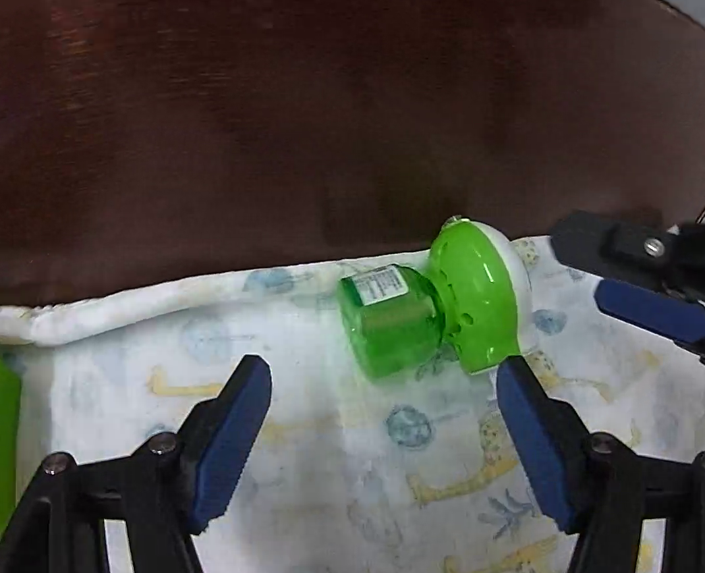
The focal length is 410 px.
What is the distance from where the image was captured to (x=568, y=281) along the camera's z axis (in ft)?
0.685

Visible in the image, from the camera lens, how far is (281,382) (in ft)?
0.534

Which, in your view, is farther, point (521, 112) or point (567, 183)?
point (567, 183)

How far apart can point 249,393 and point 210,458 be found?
0.099ft

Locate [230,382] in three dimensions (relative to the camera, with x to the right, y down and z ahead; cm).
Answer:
(-3.4, 2.7, 10.7)

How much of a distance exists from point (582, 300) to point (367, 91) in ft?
0.534

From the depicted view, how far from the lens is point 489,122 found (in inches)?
6.18

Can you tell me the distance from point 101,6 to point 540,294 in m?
0.230

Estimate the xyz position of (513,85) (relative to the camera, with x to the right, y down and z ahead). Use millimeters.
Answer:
(66, -83, 144)

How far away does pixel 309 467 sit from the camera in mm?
143

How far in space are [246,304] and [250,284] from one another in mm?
10

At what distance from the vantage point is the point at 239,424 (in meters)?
0.098

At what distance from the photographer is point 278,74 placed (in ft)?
0.385

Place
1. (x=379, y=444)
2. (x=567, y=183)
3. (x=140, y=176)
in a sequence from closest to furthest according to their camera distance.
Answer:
(x=140, y=176) → (x=379, y=444) → (x=567, y=183)

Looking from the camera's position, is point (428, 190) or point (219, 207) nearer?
point (219, 207)

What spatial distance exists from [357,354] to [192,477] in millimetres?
98

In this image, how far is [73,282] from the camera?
0.505 ft

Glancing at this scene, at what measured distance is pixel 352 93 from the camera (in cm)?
13.1

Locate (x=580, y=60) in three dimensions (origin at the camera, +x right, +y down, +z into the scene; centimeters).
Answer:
(10.0, -10.1, 14.0)

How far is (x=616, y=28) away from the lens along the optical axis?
0.128 metres

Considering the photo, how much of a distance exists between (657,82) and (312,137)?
0.196m

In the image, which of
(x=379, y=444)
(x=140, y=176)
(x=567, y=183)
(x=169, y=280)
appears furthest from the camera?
(x=567, y=183)

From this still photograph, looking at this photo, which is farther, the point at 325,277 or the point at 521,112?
the point at 325,277
